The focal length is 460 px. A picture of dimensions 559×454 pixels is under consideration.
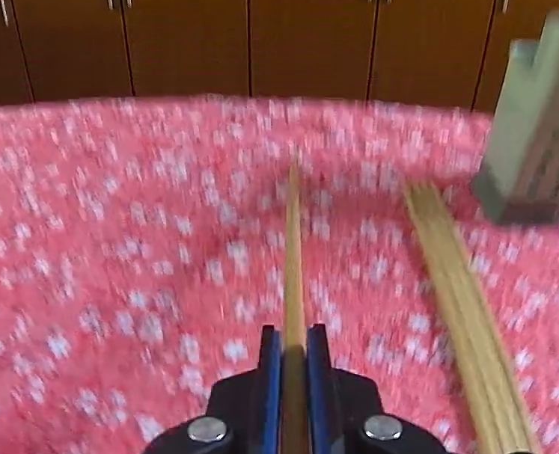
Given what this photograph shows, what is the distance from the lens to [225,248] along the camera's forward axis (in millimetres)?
264

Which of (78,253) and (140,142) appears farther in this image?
(140,142)

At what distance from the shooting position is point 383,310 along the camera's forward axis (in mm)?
233

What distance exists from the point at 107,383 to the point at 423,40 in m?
1.395

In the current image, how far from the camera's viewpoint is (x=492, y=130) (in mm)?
283

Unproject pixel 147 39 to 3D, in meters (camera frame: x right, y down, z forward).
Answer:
(-0.408, -0.576, 1.294)

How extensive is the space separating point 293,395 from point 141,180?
0.767ft

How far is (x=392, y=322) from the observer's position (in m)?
0.227

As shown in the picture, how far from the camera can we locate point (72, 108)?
38.7 centimetres

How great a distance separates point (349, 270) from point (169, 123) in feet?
0.661

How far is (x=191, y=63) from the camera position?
1.360m

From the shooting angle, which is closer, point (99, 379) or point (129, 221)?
point (99, 379)

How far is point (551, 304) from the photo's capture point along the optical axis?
23.3 cm

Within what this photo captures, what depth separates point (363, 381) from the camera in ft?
0.313

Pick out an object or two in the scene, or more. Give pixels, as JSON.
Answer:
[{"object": "single bamboo chopstick", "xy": [293, 264]}]

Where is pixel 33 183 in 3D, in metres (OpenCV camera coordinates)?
(-0.183, -0.032, 0.306)

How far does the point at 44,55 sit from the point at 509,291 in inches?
59.67

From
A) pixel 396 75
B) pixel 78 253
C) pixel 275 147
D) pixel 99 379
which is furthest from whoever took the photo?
pixel 396 75
